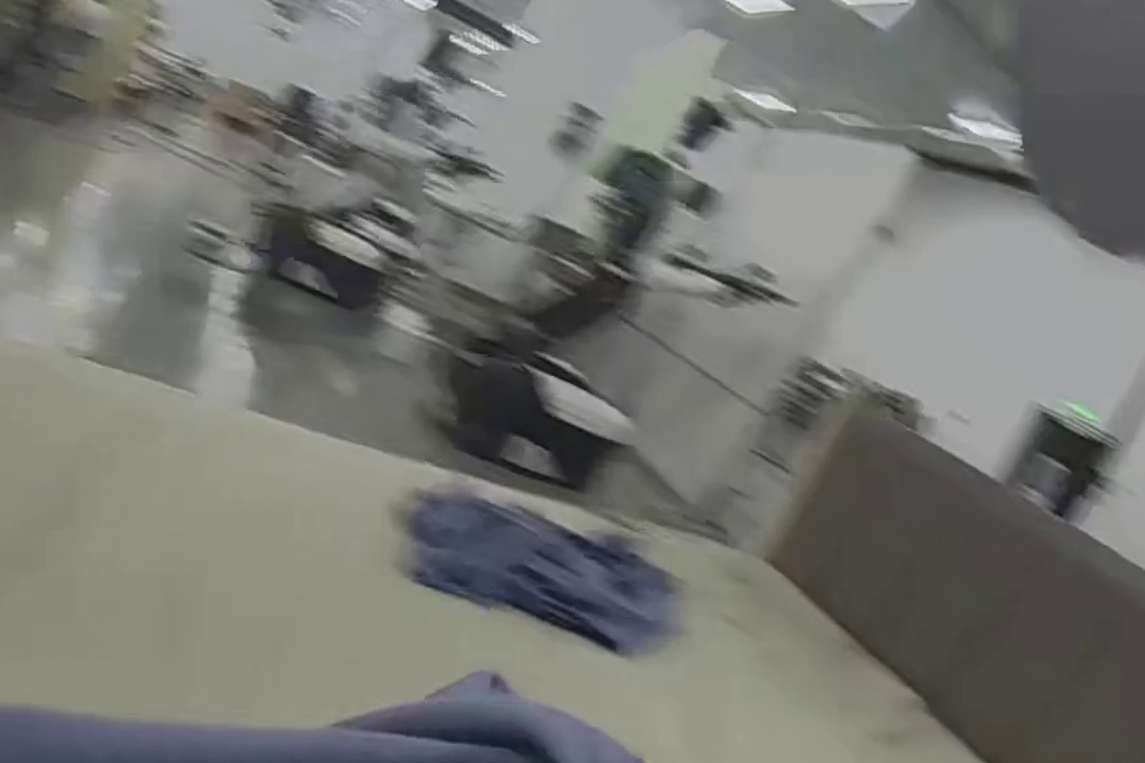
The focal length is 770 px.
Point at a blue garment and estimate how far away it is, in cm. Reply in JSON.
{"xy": [477, 548], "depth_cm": 79.4}
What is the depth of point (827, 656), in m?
1.075
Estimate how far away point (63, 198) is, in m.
3.275
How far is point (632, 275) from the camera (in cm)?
274.8
